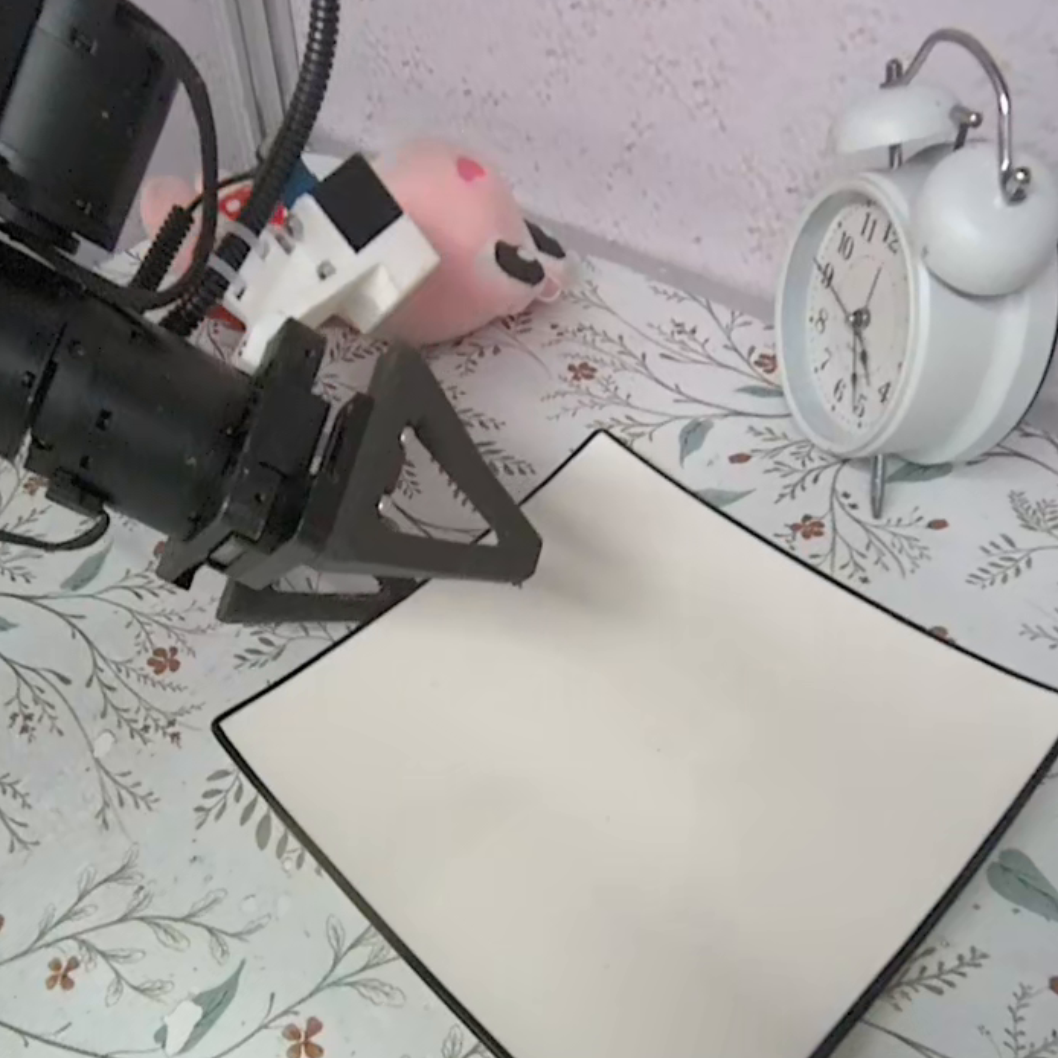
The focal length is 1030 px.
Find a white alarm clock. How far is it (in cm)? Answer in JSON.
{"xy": [927, 264], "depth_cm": 35.7}
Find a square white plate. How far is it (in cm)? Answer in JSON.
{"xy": [653, 785], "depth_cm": 36.3}
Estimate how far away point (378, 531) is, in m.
0.297
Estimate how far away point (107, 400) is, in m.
0.291
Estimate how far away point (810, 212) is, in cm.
42.1
